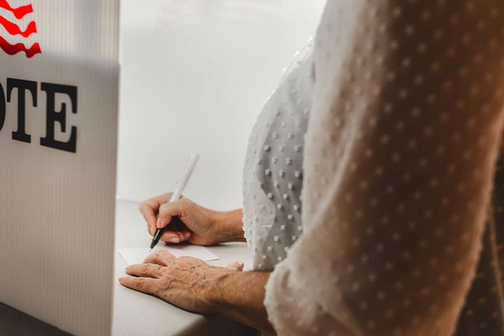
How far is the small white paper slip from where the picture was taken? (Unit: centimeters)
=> Approx. 104.7 cm
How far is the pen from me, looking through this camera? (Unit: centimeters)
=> Approx. 112.7 cm
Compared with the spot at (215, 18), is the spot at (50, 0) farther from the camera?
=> No
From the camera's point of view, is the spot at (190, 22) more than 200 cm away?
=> No
